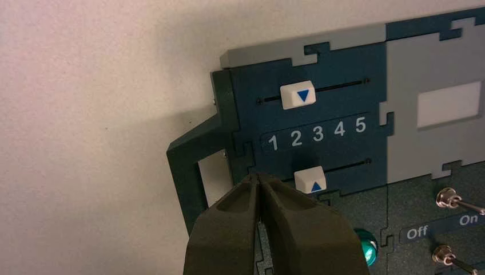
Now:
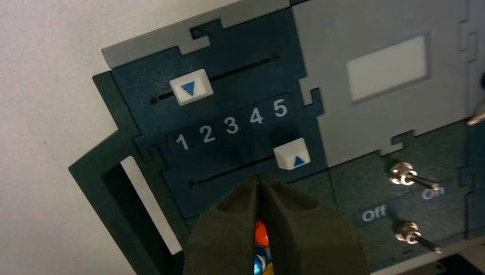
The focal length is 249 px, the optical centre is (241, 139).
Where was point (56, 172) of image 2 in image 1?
[109, 159]
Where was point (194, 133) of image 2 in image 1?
[285, 136]
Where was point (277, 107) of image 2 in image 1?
[358, 124]
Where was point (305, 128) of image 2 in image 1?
[375, 145]
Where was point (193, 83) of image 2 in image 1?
[307, 91]
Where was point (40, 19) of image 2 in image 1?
[135, 16]
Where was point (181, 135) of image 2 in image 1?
[274, 136]
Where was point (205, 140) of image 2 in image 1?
[293, 144]
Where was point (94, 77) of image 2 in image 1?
[213, 73]
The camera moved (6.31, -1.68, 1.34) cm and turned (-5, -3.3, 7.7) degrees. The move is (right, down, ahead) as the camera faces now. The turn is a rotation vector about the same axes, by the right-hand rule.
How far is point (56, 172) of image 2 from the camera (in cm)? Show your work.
Match in image 1: (109, 159)
Lens distortion: small
Corrected for the turn = (109, 159) rotated by (5, 3.3, -7.7) degrees = (130, 153)
Disparity in x = 130 - 56 = 74 px
Pixels from centre = 130 - 241 = -111 px
Depth = (focal length * move right - pixels from centre * move ahead) / disparity = (249 * 6.31 - (-111) * 1.34) / 74 = (1571.19 - (-148.74)) / 74 = 1719.93 / 74 = 23.2 cm
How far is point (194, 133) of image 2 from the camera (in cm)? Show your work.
Match in image 1: (285, 136)
Lens distortion: small
Corrected for the turn = (285, 136) rotated by (5, 3.3, -7.7) degrees = (298, 107)
Disparity in x = 298 - 194 = 104 px
Pixels from centre = 298 - 241 = 57 px
Depth = (focal length * move right - pixels from centre * move ahead) / disparity = (249 * 6.31 - 57 * 1.34) / 104 = (1571.19 - 76.38) / 104 = 1494.81 / 104 = 14.4 cm
